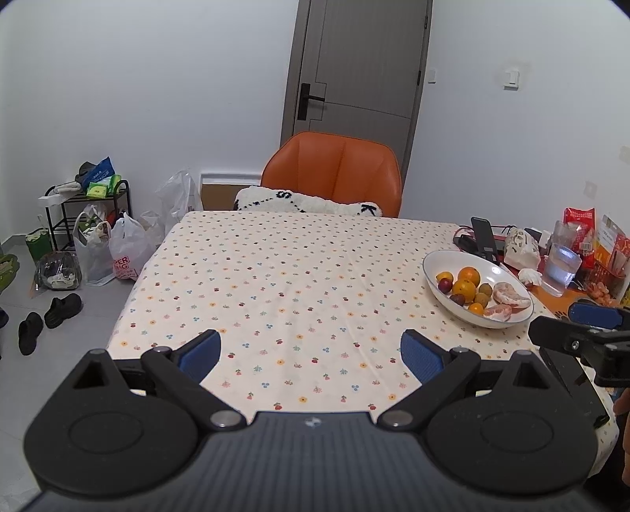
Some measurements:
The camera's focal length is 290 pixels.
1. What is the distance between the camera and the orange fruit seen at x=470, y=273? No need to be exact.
439 mm.
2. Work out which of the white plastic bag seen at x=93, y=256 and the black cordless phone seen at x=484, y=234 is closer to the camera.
The black cordless phone.
